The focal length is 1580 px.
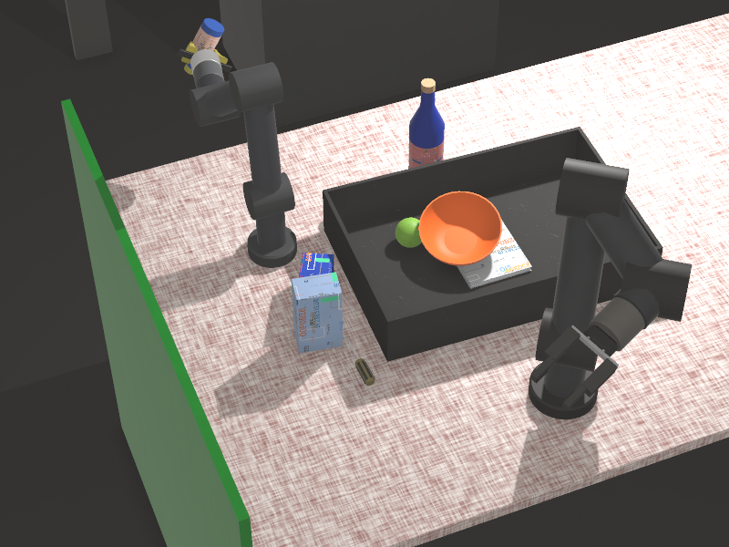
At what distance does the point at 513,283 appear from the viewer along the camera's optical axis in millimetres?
3329

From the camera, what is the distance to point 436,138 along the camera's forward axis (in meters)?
3.388

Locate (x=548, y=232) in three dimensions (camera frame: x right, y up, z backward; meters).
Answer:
(0.398, 0.088, -3.432)

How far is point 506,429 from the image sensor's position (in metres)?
3.064

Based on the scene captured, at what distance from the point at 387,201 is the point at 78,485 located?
1214 millimetres

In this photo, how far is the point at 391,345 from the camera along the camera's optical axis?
10.340 ft

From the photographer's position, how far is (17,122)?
5030mm

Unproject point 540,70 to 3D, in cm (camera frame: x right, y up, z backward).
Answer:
(42.5, 48.9, -382.0)

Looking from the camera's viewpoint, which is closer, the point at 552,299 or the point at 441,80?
the point at 552,299

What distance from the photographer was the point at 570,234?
283.4cm

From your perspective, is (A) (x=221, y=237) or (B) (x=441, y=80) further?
(B) (x=441, y=80)

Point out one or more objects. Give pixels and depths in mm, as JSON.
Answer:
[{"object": "screwdriver", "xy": [363, 368], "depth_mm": 3145}, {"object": "box", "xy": [317, 312], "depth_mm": 3124}]

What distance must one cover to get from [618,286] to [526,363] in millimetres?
269

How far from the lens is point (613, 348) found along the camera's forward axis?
2721mm

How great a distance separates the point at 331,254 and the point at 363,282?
112 millimetres

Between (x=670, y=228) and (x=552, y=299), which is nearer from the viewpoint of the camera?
(x=552, y=299)

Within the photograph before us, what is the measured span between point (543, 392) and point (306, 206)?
737mm

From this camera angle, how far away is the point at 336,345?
320.8 cm
